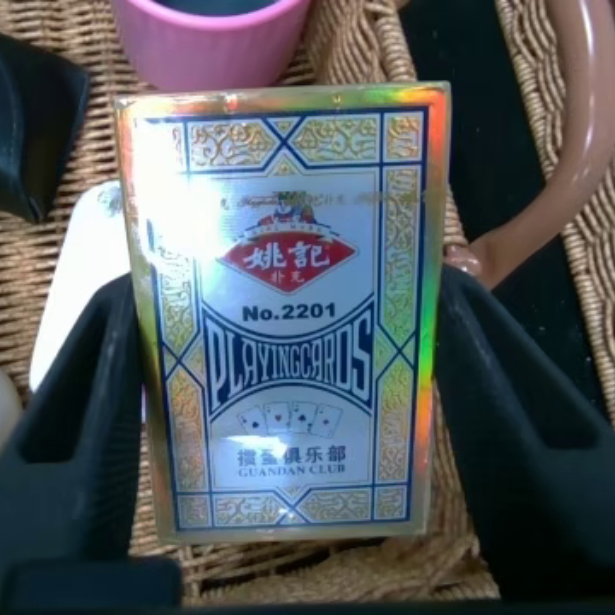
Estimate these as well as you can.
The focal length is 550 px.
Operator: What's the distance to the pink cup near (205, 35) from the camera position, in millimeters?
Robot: 196 millimeters or so.
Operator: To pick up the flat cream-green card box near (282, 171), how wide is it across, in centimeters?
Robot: Maybe 5.9 centimeters.
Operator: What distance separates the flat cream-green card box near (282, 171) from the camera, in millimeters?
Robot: Around 103 millimeters.
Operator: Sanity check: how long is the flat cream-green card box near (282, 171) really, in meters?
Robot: My estimate is 0.094 meters.
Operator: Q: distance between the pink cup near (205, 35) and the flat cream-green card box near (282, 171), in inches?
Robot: Straight line: 4.7 inches.
